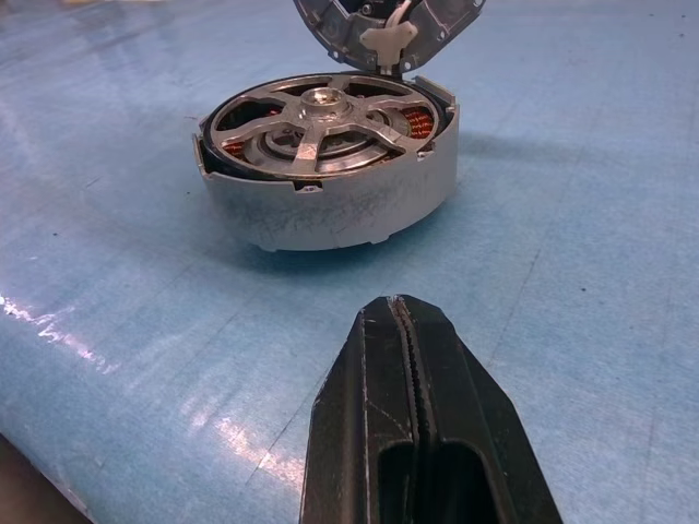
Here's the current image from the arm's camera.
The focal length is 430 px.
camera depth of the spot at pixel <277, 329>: 13.8cm
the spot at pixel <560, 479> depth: 9.8cm
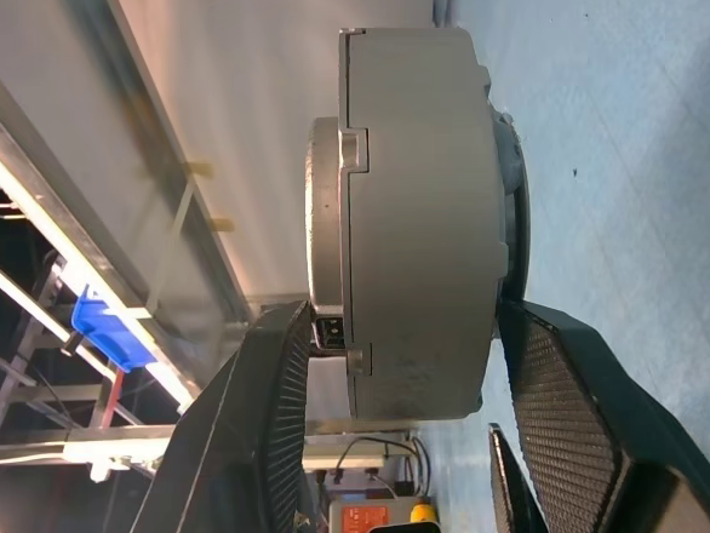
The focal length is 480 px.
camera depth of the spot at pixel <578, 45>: 22.8cm
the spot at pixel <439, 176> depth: 8.8cm
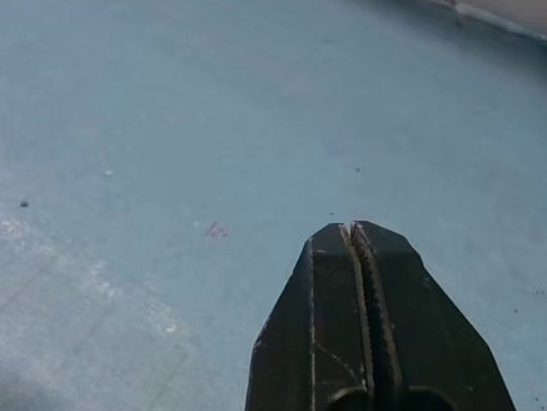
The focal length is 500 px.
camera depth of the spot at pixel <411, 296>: 7.3cm
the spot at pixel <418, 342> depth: 6.6cm
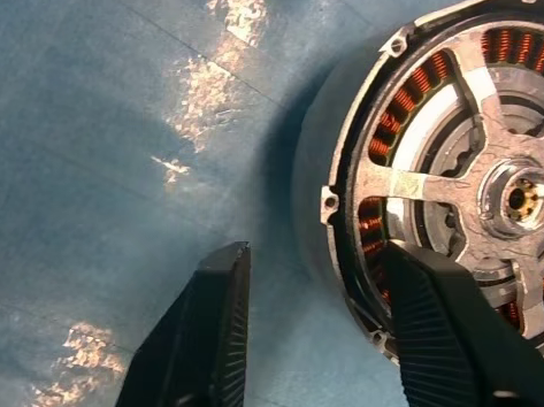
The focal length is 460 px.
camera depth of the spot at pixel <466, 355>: 6.2cm
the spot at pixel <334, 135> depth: 9.6cm
